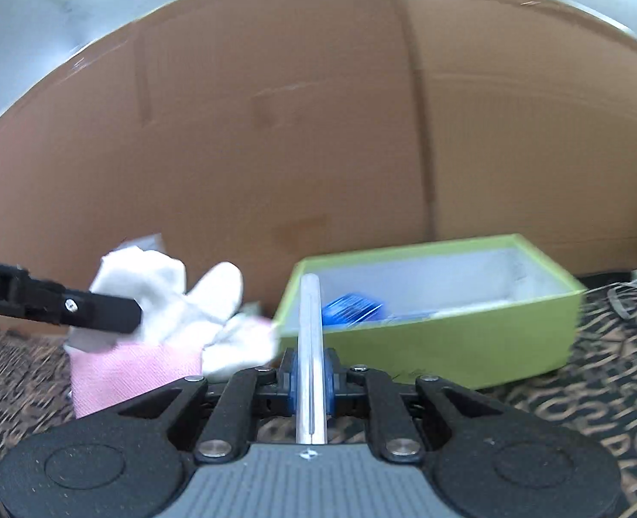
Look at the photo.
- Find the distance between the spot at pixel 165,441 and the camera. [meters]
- about 0.052 meters
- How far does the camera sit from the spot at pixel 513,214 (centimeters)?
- about 41.1 centimeters
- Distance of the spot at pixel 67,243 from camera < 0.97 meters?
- yep
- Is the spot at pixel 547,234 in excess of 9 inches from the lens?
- yep
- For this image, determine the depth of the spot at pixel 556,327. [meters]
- about 0.226 meters
